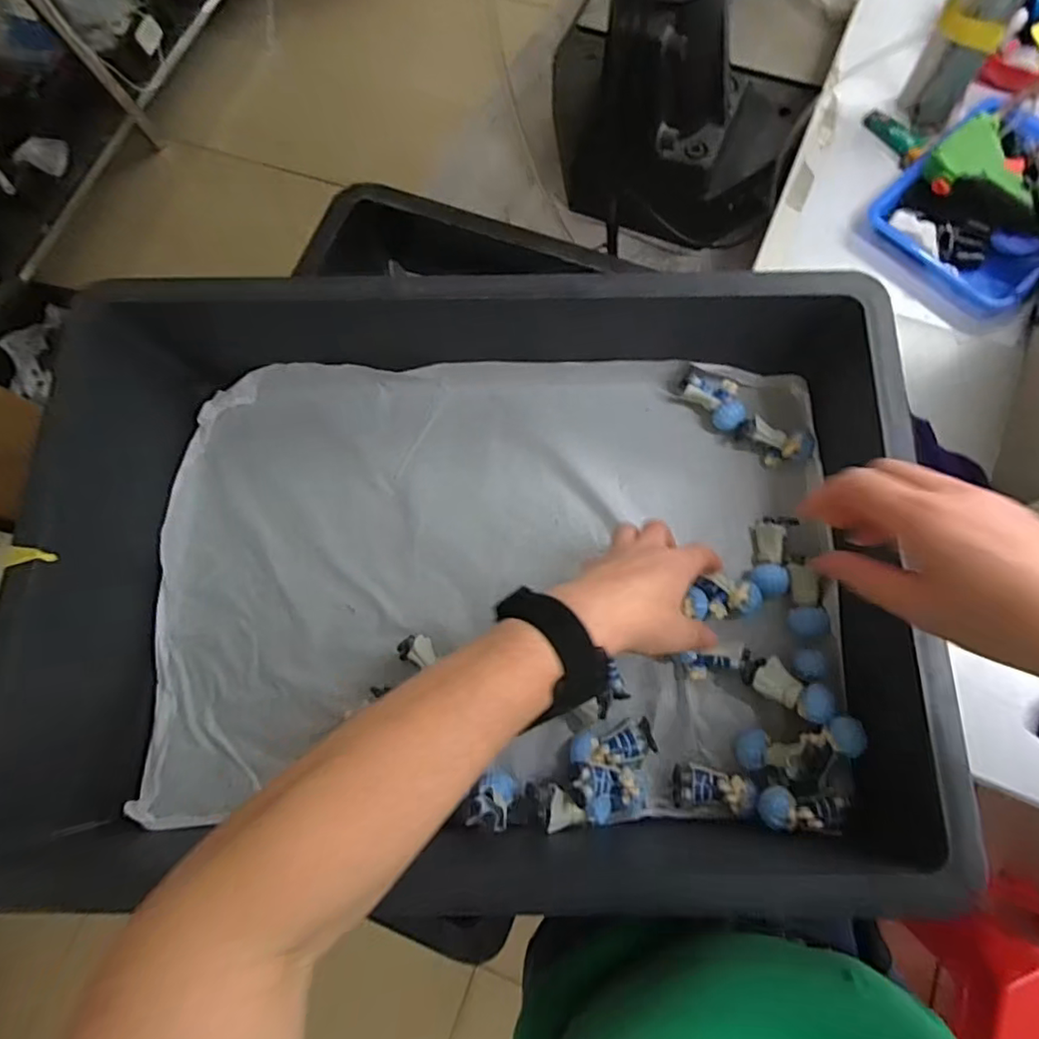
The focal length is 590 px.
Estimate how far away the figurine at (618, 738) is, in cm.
42.8
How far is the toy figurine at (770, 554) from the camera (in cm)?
47.1
